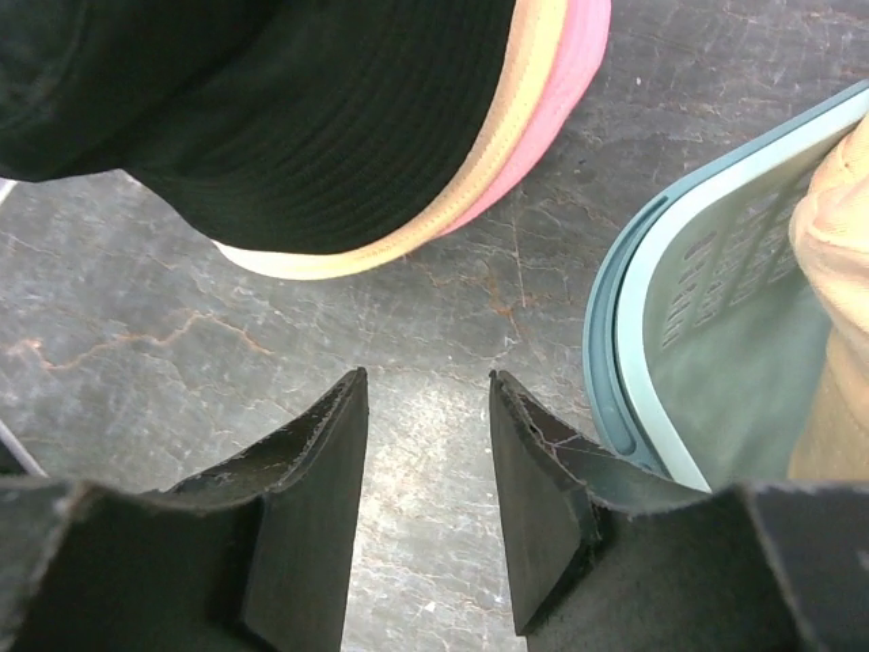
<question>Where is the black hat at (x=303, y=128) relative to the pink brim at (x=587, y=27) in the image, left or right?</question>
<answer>Left.</answer>
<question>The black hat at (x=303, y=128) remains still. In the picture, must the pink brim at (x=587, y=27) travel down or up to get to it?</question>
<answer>Down.</answer>
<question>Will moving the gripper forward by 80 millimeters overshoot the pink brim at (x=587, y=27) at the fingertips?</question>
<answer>Nope.</answer>
